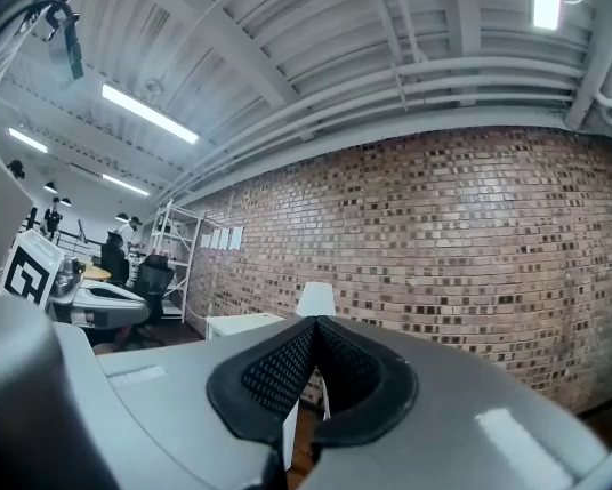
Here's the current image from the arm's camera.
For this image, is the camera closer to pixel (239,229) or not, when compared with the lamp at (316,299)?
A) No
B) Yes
A) No
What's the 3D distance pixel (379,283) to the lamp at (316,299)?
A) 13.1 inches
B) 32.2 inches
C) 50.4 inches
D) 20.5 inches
D) 20.5 inches
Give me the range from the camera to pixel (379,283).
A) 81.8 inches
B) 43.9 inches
B) 43.9 inches
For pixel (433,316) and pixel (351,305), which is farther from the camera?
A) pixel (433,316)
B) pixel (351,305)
B) pixel (351,305)
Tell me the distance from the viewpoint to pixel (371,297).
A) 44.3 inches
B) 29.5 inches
A) 44.3 inches
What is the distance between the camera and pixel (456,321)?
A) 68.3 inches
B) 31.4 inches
B) 31.4 inches
